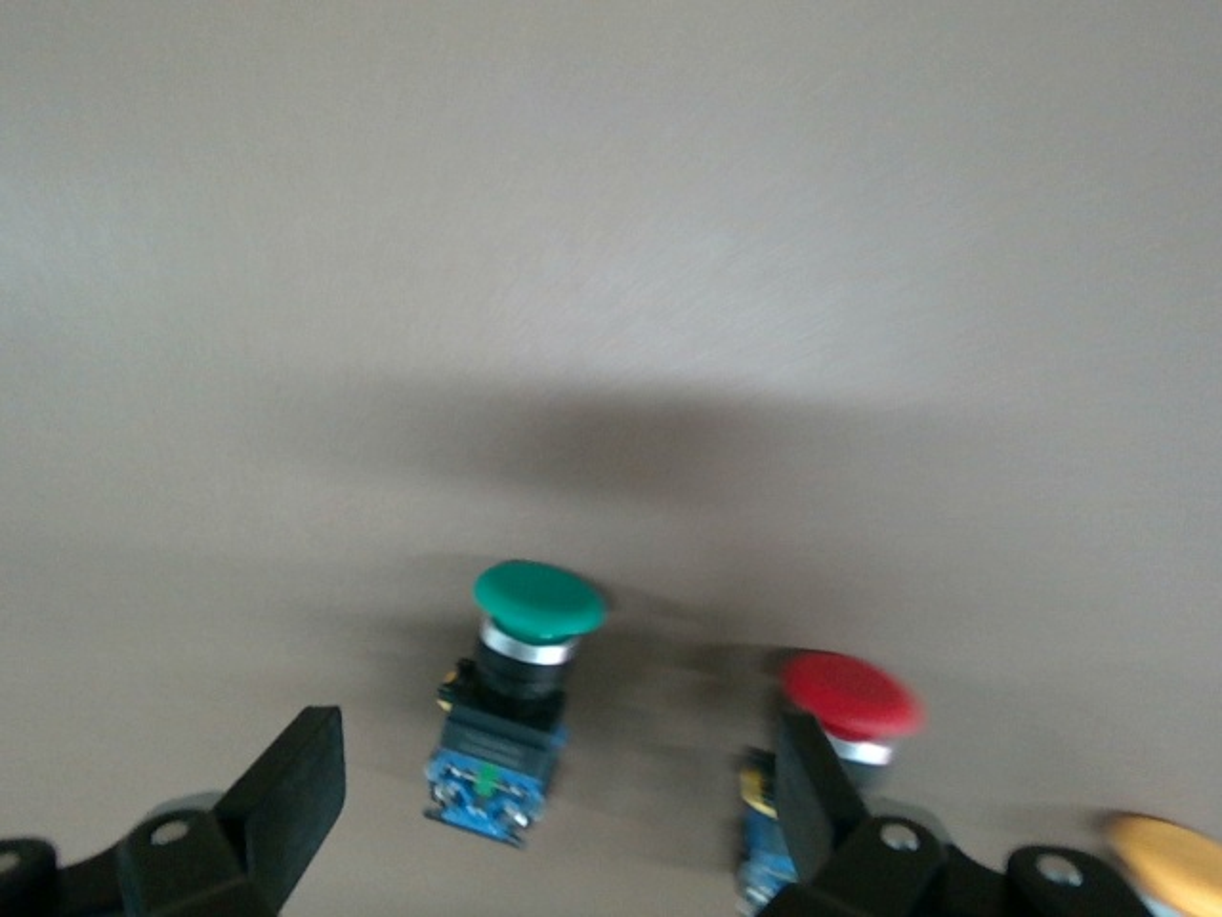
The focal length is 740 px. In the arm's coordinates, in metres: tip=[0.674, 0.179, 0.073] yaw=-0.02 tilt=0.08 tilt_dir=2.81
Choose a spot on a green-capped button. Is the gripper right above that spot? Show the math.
Green-capped button: at (537, 602)
Spot straight below the gripper: (598, 627)
Gap right in the picture ~ -0.014 m
Gap up in the picture ~ 0.015 m
Picture right, in the arm's axes = (cos(yaw), sin(yaw)) = (cos(-0.02), sin(-0.02)) = (1.000, -0.020)
Picture up, in the arm's axes = (-sin(yaw), cos(yaw)) = (0.020, 1.000)
Move = gap right * picture right + gap up * picture up = -0.014 * (1.000, -0.020) + 0.015 * (0.020, 1.000) = (-0.014, 0.015) m
New position = tip + move = (0.674, 0.179) + (-0.014, 0.015) = (0.660, 0.194) m
Distance to move = sqrt((-0.014)**2 + 0.015**2) = 0.021 m
Lined up (within 0.02 m)? 0.021 >= 0.02, so no
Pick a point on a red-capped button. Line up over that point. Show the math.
Red-capped button: at (854, 698)
Spot straight below the gripper: (598, 627)
Gap right in the picture ~ 0.075 m
Gap up in the picture ~ -0.013 m
Picture right, in the arm's axes = (cos(yaw), sin(yaw)) = (cos(-0.02), sin(-0.02)) = (1.000, -0.020)
Picture up, in the arm's axes = (-sin(yaw), cos(yaw)) = (0.020, 1.000)
Move = gap right * picture right + gap up * picture up = 0.075 * (1.000, -0.020) + (-0.013) * (0.020, 1.000) = (0.075, -0.014) m
New position = tip + move = (0.674, 0.179) + (0.075, -0.014) = (0.749, 0.165) m
Distance to move = sqrt(0.075**2 + (-0.014)**2) = 0.076 m
Lined up before moving (within 0.02 m)? 0.076 >= 0.02, so no
